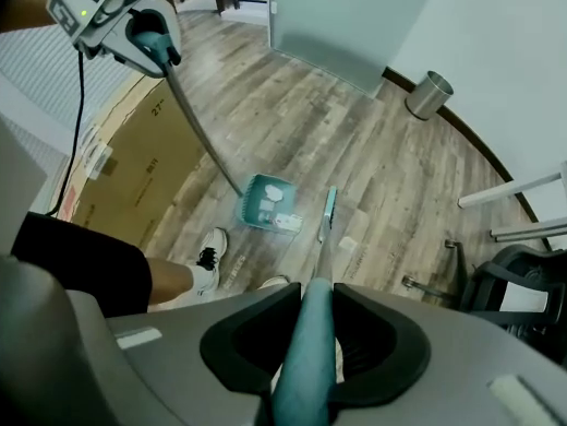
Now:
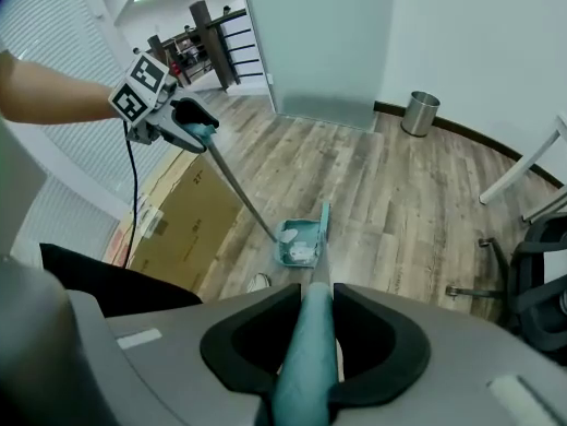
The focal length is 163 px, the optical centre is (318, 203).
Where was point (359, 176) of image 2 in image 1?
[347, 141]
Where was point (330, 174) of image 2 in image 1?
[316, 131]
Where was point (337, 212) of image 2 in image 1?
[314, 175]
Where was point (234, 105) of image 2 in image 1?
[226, 31]
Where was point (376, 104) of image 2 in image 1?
[387, 70]
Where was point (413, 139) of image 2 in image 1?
[413, 119]
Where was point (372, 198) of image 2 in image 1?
[354, 168]
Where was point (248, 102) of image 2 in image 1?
[241, 29]
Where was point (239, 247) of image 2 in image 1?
[199, 194]
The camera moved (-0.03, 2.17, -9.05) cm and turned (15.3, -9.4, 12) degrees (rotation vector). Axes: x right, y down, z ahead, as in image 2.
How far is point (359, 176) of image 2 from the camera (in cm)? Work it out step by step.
In image 1: (347, 141)
Lens distortion: small
With the camera's turn undone = (347, 141) rotated by (-15.3, 9.4, -12) degrees = (364, 179)
Shift in x = 364 − 359 = 5 px, too small to triangulate
Depth ≈ 102.3 cm
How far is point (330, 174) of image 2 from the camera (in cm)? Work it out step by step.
In image 1: (316, 131)
Lens distortion: small
With the camera's turn undone = (316, 131) rotated by (-15.3, 9.4, -12) degrees = (332, 177)
Shift in y = 177 − 174 = 3 px, too small to triangulate
Depth ≈ 104.8 cm
